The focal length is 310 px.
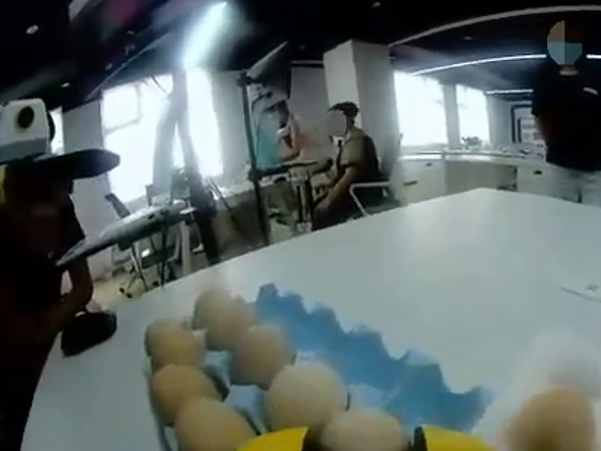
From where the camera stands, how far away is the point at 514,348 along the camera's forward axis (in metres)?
0.17

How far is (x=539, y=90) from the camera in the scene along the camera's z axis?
1048 mm

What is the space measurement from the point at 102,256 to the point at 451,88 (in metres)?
6.44

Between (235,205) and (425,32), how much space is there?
11.883ft

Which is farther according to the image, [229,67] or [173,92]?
[229,67]

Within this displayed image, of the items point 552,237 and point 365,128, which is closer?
point 552,237

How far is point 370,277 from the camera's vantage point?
1.164 ft

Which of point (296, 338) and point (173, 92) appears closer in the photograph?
point (296, 338)

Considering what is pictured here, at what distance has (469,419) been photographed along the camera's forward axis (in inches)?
4.07

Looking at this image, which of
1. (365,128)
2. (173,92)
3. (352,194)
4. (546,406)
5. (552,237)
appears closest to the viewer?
(546,406)

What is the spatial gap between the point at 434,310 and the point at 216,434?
220 millimetres

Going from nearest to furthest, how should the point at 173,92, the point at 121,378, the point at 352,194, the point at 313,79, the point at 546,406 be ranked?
the point at 546,406
the point at 121,378
the point at 173,92
the point at 352,194
the point at 313,79

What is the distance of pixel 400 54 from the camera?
14.416ft

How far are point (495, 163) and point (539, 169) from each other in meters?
0.90

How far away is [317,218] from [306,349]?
1.84 metres

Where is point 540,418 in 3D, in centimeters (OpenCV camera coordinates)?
(9.2, 7.3, 7.4)

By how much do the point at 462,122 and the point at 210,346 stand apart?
6.19m

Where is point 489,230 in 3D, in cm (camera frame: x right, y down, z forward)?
(31.8, -0.2, 45.1)

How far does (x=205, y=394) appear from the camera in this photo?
13.8 centimetres

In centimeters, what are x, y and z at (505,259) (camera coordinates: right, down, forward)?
(26.3, 3.5, 33.1)

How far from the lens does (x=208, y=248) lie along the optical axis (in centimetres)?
72.4

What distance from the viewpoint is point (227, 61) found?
4186mm

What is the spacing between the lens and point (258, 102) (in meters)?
1.75
